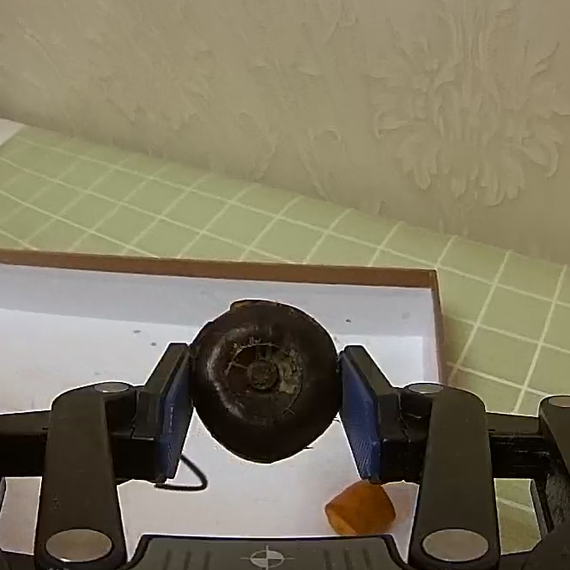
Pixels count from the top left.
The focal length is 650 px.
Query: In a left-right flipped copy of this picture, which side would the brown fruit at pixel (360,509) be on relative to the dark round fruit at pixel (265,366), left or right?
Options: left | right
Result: left
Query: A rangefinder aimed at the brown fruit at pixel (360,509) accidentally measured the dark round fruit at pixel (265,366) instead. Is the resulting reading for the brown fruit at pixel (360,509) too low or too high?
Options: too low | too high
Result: too low
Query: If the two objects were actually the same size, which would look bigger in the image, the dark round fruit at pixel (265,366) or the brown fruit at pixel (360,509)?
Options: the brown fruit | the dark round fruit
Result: the dark round fruit
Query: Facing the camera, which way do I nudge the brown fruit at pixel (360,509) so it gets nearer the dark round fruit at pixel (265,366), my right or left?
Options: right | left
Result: right
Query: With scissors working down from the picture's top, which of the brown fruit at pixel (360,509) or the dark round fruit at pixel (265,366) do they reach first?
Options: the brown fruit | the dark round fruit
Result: the dark round fruit
